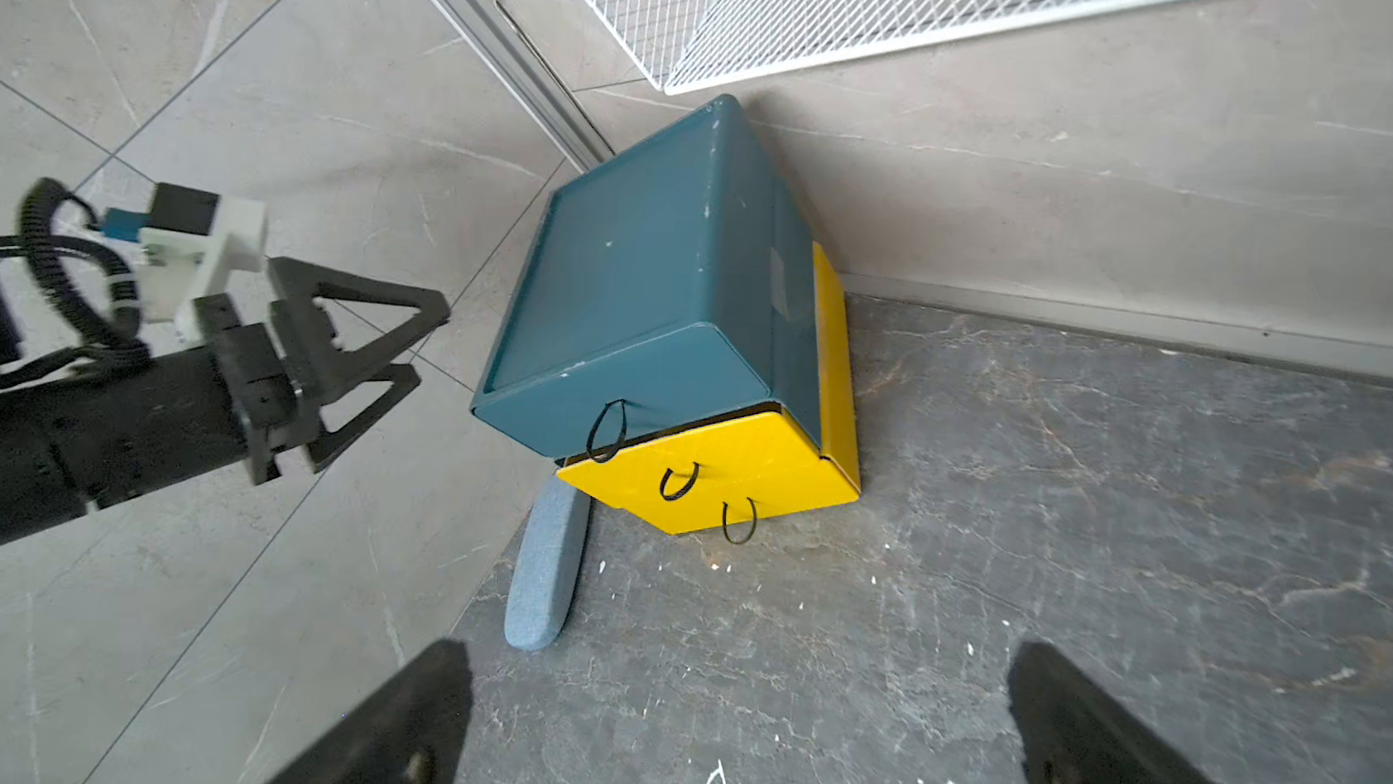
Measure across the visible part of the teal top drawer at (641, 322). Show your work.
Physical size ≈ 20.3 cm
Edges: (632, 148), (648, 434)
Size in the image = √((648 - 632)² + (434 - 148)²) = 286 px
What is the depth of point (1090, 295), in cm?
42.1
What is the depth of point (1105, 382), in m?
0.39
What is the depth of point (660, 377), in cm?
31.9
